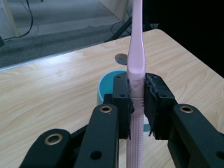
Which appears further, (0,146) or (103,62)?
(103,62)

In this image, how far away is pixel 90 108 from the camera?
0.32 m

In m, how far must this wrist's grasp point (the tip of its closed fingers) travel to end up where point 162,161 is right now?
0.23

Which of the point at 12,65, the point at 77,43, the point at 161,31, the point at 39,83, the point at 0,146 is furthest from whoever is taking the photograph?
the point at 77,43

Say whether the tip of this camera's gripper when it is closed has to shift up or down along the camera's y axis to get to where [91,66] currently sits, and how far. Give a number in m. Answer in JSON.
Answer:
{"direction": "up", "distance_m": 0.046}

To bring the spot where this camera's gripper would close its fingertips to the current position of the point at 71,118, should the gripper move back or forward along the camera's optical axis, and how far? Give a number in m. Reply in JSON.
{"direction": "forward", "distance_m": 0.188}

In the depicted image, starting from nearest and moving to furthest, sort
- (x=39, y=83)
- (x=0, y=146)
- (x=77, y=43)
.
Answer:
(x=0, y=146) < (x=39, y=83) < (x=77, y=43)

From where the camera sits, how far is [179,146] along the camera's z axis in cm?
7.2

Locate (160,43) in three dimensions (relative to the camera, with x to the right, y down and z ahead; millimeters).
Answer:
(172, -142, 527)

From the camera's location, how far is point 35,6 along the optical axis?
175.2 centimetres

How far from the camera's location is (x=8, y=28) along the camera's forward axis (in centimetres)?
143.2

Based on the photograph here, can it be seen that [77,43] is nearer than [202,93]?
No

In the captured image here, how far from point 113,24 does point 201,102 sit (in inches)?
64.74

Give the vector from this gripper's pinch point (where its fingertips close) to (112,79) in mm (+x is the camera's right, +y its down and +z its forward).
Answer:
(-16, -10, 152)

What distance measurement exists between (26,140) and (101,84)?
158 millimetres

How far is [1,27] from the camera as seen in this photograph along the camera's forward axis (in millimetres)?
1435

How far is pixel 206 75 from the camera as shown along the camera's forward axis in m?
0.46

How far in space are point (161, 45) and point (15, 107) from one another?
1.502 feet

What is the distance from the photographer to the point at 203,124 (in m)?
0.06

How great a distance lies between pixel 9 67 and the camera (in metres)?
1.16

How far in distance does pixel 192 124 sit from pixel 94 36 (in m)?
1.64

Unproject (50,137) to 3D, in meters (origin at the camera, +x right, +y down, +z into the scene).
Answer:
(-0.024, 0.021, 0.062)

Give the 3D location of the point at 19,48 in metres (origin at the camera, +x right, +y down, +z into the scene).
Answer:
(-0.767, -0.294, 1.301)

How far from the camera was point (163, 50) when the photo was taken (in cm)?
50.2

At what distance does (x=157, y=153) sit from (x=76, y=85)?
0.22 metres

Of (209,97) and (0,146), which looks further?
(209,97)

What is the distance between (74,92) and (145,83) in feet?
0.86
